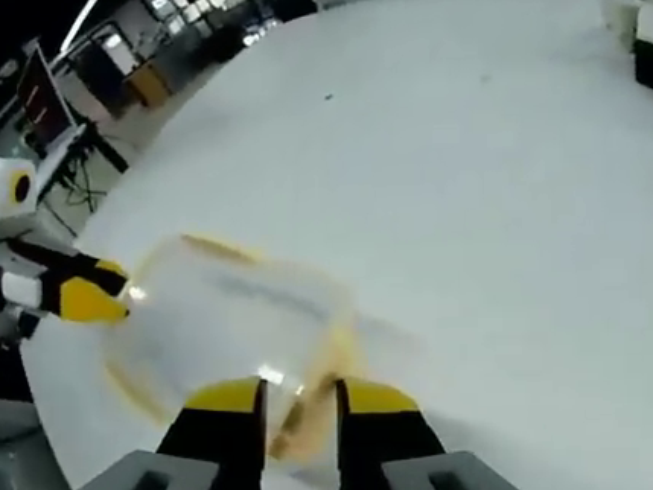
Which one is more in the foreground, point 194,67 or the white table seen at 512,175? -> the white table seen at 512,175
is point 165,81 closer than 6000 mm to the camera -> yep
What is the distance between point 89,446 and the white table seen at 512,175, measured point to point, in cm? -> approx. 47.9 cm
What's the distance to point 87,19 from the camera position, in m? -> approx. 3.348 m
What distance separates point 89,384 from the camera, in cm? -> approx. 27.3 cm
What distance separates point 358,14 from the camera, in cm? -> approx. 65.1 cm
